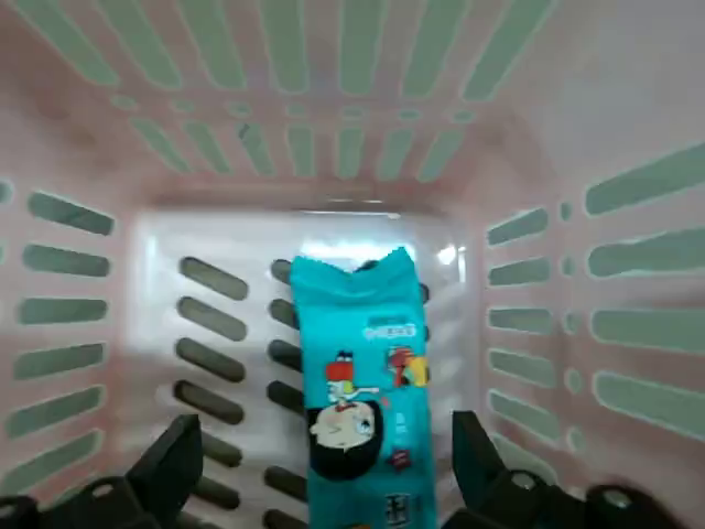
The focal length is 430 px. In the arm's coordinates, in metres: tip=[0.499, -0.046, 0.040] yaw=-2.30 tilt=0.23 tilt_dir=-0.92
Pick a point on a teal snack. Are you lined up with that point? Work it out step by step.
Teal snack: pixel (370, 374)
Spot straight below the gripper: (330, 415)
Offset right in the image ≈ 0.015 m
Offset up in the image ≈ 0.015 m
Image right, in the arm's axes = (cos(yaw), sin(yaw)) = (cos(-2.30), sin(-2.30)) = (-0.666, -0.746)
Image up, in the arm's axes = (-sin(yaw), cos(yaw)) = (0.746, -0.666)
Move = offset right * image right + offset up * image up = 0.015 * (-0.666, -0.746) + 0.015 * (0.746, -0.666) = (0.001, -0.021) m
Goal = tip + move = (0.499, -0.046) + (0.001, -0.021) = (0.500, -0.067) m
Length of the move = sqrt(0.001^2 + (-0.021)^2) = 0.021 m
Lined up (within 0.02 m)? 0.021 >= 0.02, so no
